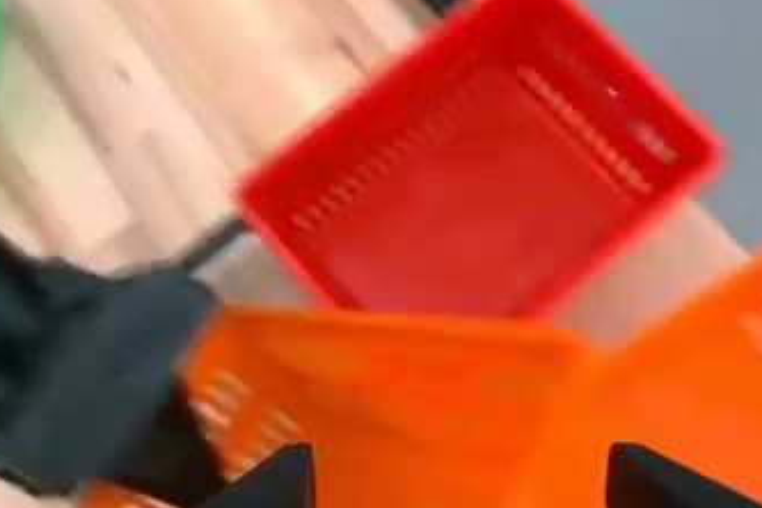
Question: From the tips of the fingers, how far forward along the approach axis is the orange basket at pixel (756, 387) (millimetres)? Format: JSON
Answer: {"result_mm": 200}

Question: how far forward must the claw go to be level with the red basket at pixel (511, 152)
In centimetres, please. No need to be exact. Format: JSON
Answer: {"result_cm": 26}

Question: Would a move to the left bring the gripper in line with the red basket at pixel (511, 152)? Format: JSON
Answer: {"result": false}

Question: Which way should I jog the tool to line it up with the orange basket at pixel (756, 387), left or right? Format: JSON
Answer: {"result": "right"}

